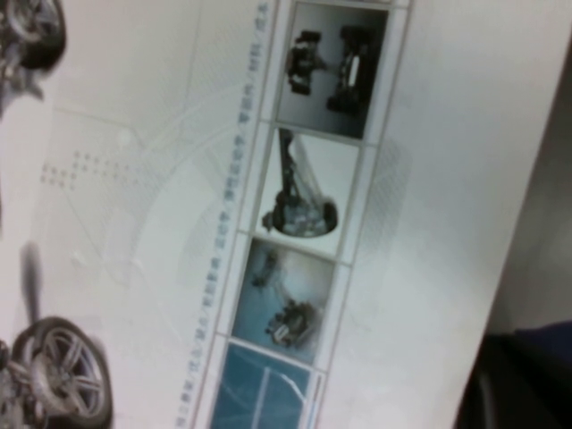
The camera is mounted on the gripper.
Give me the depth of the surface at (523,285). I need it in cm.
11.4
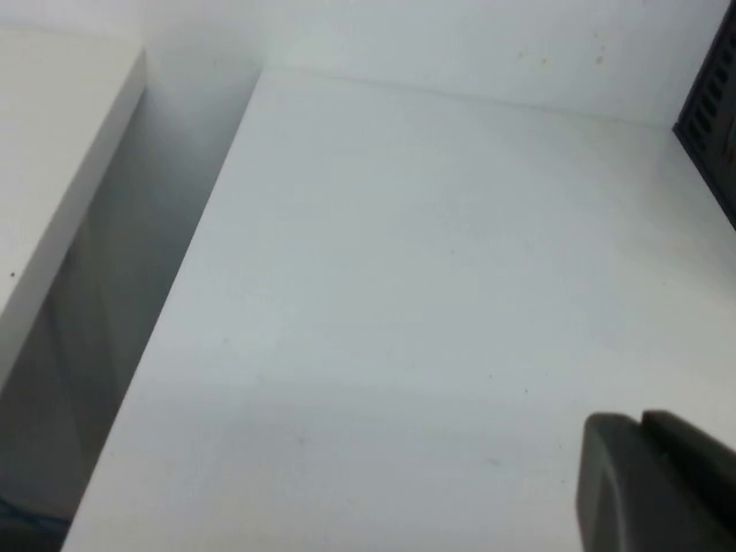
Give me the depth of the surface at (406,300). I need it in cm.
36.2
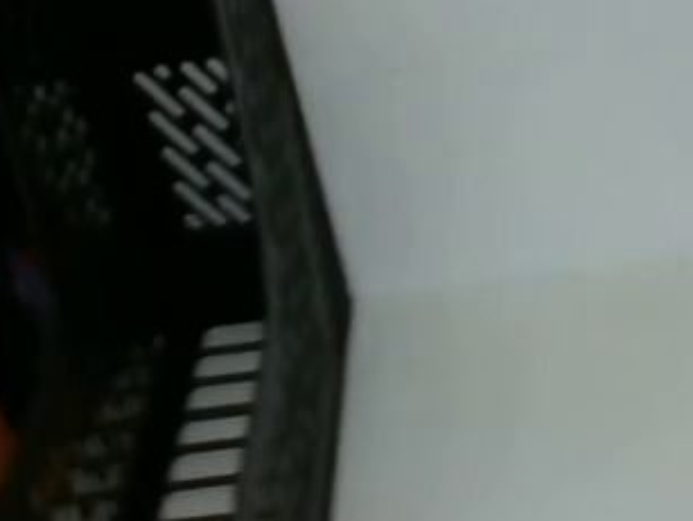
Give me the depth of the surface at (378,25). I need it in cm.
60.6
